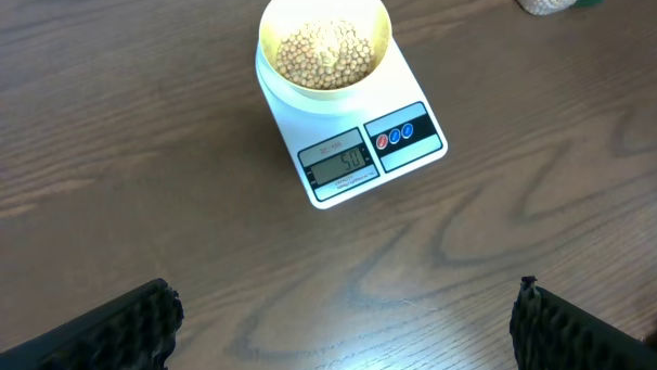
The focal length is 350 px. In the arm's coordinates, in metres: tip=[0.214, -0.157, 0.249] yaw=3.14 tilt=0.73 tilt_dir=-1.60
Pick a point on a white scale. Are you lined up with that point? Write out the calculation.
White scale: pixel (364, 137)
Spot straight below the gripper: (341, 286)
Gap right in the picture ≈ 0.021 m
Gap up in the picture ≈ 0.145 m
Picture right, in the arm's axes = (cos(yaw), sin(yaw)) = (cos(3.14), sin(3.14)) = (-1.000, 0.002)
Picture up, in the arm's axes = (-sin(yaw), cos(yaw)) = (-0.002, -1.000)
Move = gap right × picture right + gap up × picture up = 0.021 × (-1.000, 0.002) + 0.145 × (-0.002, -1.000) = (-0.021, -0.145) m
Target = tip + move = (0.214, -0.157) + (-0.021, -0.145) = (0.193, -0.302) m
Length of the move = √((-0.021)² + (-0.145)²) = 0.147 m
Lined up (within 0.02 m)? 0.147 ≥ 0.02, so no
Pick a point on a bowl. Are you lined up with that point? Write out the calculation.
Bowl: pixel (301, 5)
Spot straight below the gripper: (341, 286)
Gap right in the picture ≈ -0.043 m
Gap up in the picture ≈ 0.264 m
Picture right, in the arm's axes = (cos(yaw), sin(yaw)) = (cos(3.14), sin(3.14)) = (-1.000, 0.002)
Picture up, in the arm's axes = (-sin(yaw), cos(yaw)) = (-0.002, -1.000)
Move = gap right × picture right + gap up × picture up = -0.043 × (-1.000, 0.002) + 0.264 × (-0.002, -1.000) = (0.042, -0.264) m
Target = tip + move = (0.214, -0.157) + (0.042, -0.264) = (0.256, -0.421) m
Length of the move = √(0.042² + (-0.264)²) = 0.267 m
Lined up (within 0.02 m)? 0.267 ≥ 0.02, so no
